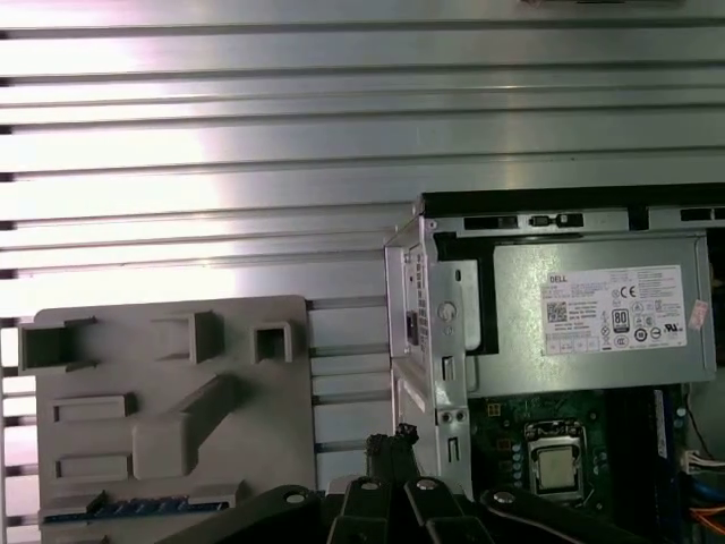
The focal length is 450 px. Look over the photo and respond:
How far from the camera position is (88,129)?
0.371 metres

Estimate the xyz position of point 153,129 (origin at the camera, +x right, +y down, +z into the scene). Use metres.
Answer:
(-0.174, -0.124, 0.374)

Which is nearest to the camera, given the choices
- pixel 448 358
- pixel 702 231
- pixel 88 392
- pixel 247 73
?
pixel 448 358

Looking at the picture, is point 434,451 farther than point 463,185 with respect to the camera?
No

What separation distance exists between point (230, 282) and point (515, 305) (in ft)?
0.777

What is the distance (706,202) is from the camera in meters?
0.223

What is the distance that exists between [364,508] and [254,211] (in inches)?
12.11

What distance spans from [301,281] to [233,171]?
109 mm

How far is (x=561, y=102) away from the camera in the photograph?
0.396 m

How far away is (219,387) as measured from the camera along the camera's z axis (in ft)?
1.075

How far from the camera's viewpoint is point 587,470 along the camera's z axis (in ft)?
1.203

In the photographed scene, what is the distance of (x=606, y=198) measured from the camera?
0.219m

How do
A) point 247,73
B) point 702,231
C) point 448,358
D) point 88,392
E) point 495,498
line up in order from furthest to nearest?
point 247,73, point 88,392, point 702,231, point 448,358, point 495,498

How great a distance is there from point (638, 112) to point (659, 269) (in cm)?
24.2

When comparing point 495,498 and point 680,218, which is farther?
point 680,218

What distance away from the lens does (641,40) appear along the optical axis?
1.320ft

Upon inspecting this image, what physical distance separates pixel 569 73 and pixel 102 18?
40.7 cm

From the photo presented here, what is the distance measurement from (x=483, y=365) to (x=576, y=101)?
11.67 inches

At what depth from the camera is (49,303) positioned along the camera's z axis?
1.191ft

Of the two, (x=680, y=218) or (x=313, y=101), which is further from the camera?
(x=313, y=101)

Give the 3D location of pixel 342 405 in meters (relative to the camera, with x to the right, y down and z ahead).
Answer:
(-0.015, 0.106, 0.375)

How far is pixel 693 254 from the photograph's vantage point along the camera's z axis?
0.764 feet

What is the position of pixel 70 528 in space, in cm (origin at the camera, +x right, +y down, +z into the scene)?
(-21.4, 18.5, 32.8)
